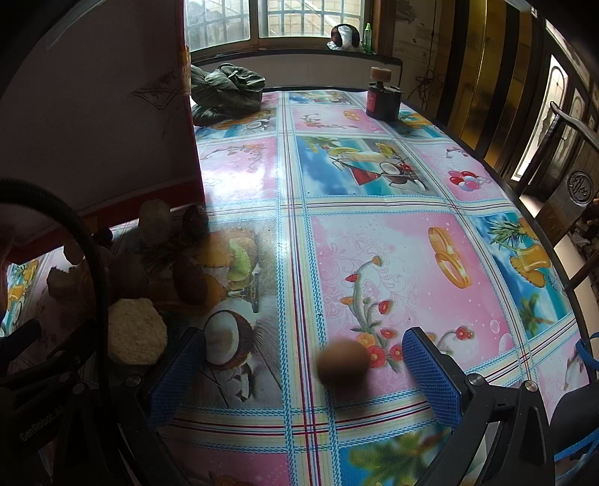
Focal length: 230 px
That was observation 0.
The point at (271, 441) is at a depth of 3 in.
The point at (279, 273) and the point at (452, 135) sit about 15 in from each other.
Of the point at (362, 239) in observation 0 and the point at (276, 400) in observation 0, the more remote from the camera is the point at (362, 239) in observation 0.
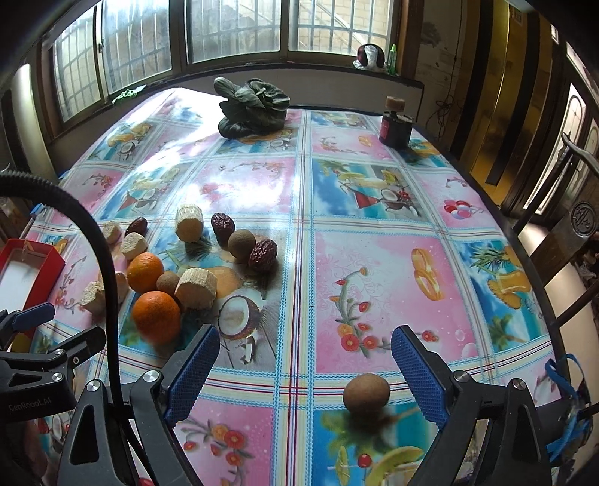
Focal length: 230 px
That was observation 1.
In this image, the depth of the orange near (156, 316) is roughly 5 in.
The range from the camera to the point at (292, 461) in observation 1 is 4 in.
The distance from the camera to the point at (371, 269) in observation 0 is 5 in.
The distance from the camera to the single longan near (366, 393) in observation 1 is 4 in.
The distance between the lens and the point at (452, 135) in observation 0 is 11 in.
